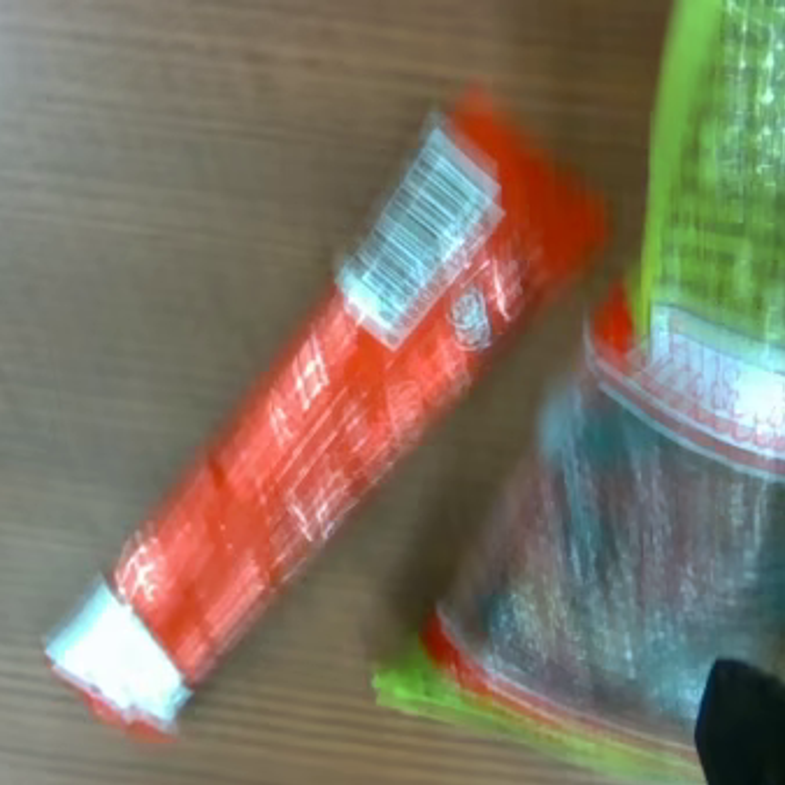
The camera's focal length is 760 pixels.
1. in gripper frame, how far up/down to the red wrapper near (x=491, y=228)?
Go 45 mm up.
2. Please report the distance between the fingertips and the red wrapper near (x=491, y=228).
About 88 mm straight-line.
